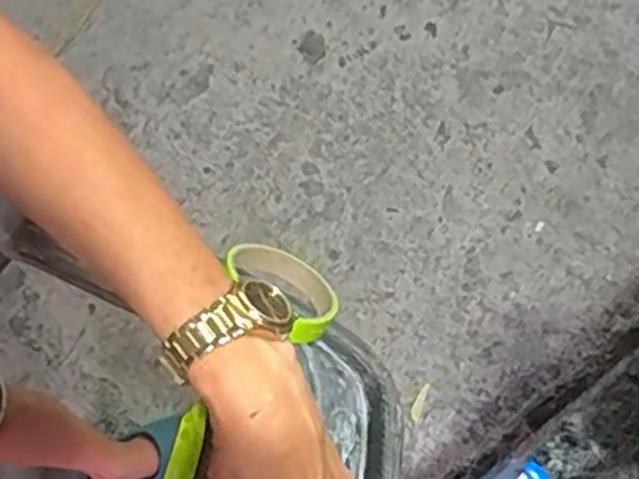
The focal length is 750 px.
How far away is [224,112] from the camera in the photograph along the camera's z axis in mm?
1565

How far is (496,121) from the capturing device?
58.96 inches

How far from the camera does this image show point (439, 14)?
1.594 meters

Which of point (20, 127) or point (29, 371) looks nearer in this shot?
point (20, 127)

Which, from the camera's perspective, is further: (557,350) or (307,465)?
(557,350)

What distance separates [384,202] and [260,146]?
0.904 ft

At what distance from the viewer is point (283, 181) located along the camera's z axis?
1479 millimetres

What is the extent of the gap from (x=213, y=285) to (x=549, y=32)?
137.6cm

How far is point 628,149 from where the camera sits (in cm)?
144.8

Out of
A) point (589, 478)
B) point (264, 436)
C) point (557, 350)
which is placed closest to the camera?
point (264, 436)

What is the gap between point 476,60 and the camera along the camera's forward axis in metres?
1.546

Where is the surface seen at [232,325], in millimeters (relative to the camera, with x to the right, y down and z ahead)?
(-41, 42, 362)

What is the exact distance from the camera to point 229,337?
35.9 centimetres

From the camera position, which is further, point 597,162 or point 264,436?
point 597,162

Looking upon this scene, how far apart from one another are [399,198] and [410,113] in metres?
0.192

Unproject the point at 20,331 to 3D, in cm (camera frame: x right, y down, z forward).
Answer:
(-53.2, 17.0, 138.0)

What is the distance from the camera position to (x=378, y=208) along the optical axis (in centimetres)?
143.4

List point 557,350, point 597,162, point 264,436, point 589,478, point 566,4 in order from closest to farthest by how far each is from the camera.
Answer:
point 264,436 → point 589,478 → point 557,350 → point 597,162 → point 566,4

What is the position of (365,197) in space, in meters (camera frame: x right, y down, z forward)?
(0.092, -0.078, 1.447)

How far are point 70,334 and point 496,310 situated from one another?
0.774 meters

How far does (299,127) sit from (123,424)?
0.657 meters

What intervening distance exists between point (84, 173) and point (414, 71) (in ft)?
4.122

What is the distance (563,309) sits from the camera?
132.7 cm
